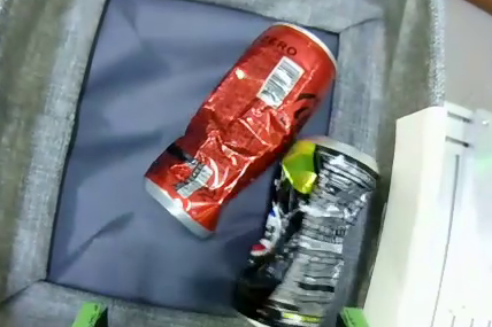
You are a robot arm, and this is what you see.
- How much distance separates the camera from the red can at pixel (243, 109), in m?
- around 0.216 metres
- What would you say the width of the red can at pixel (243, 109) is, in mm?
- around 51 millimetres
